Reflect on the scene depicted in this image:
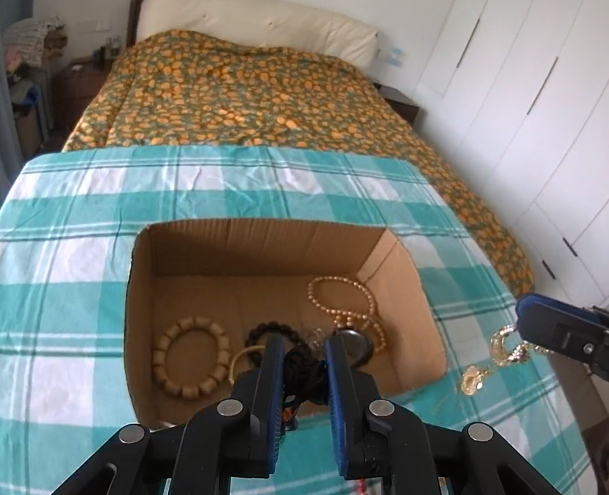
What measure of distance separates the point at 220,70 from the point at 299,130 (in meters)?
0.705

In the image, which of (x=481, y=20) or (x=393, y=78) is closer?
(x=481, y=20)

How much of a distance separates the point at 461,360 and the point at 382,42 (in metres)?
2.624

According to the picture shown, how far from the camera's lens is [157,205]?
450 millimetres

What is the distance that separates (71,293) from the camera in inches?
12.27

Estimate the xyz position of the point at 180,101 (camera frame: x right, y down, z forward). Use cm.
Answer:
(-59.2, -70.9, 136.0)

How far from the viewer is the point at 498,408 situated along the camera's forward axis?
35.2 centimetres

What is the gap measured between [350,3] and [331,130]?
135.5 centimetres

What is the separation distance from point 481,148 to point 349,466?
250.0 cm

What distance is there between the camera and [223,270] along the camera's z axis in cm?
37.7

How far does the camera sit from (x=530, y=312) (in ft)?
0.399

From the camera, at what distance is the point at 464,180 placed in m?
2.233

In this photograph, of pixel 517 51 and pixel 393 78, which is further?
pixel 393 78

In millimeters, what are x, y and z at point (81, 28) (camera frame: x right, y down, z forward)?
(-1511, -1529, 1423)

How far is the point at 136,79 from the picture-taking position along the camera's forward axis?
1412 millimetres

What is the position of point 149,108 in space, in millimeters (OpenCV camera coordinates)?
(-698, -640, 1254)

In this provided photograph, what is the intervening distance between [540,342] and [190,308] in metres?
0.331

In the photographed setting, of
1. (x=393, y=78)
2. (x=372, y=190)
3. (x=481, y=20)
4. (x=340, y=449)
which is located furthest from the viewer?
(x=393, y=78)

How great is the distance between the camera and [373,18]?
2039mm

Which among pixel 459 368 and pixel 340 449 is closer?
pixel 340 449

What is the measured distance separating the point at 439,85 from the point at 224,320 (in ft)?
9.128

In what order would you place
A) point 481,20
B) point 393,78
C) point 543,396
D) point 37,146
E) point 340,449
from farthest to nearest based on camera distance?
point 393,78, point 481,20, point 37,146, point 543,396, point 340,449

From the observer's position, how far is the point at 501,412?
0.348 m
